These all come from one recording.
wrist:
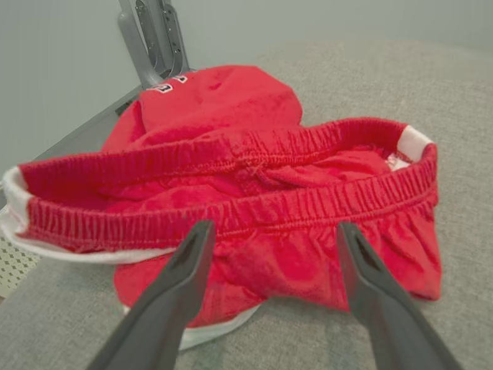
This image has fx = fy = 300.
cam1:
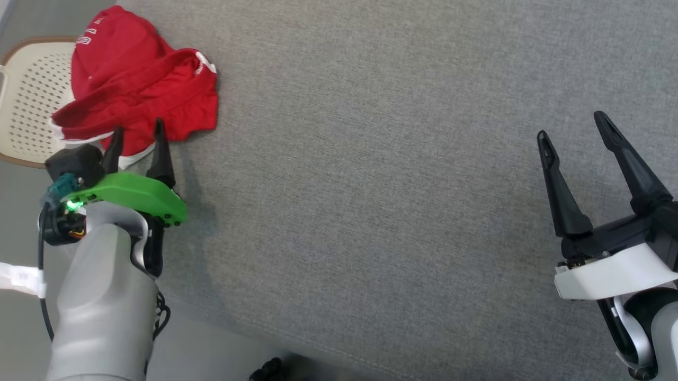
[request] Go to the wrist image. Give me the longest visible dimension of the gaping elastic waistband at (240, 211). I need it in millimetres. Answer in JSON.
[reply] {"value_mm": 185}
